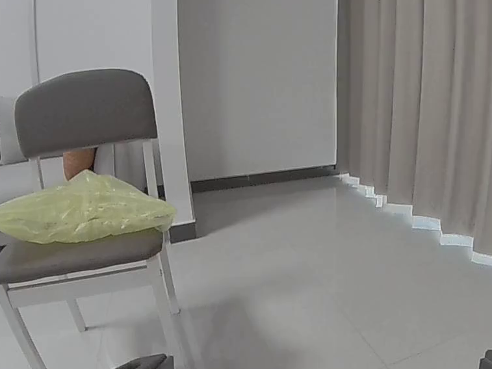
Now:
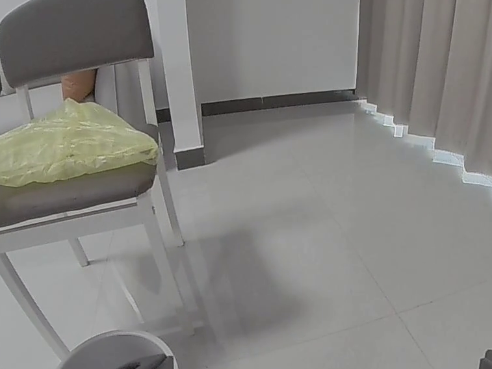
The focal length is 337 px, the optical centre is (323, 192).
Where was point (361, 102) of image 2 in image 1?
[343, 176]
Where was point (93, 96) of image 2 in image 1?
[93, 170]
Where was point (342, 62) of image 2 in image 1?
[323, 139]
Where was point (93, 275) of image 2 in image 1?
[90, 340]
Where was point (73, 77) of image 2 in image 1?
[75, 153]
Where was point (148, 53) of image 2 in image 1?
[152, 134]
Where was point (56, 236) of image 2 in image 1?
[65, 295]
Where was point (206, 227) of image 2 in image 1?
[200, 296]
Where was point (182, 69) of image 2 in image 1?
[177, 147]
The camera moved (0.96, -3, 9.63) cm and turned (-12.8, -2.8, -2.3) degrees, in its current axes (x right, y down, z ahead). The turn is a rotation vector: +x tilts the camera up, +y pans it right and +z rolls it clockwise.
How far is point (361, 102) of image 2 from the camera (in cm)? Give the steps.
In image 1: (343, 176)
Lens distortion: small
Without the rotation = (343, 176) rotated by (12.8, 2.8, 2.3) degrees = (363, 99)
Disparity in y = 99 - 102 = -3 px, too small to triangulate
Depth ~ 244.4 cm
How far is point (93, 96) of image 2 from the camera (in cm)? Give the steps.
In image 1: (93, 170)
Lens distortion: too large to triangulate
Depth ~ 122.0 cm
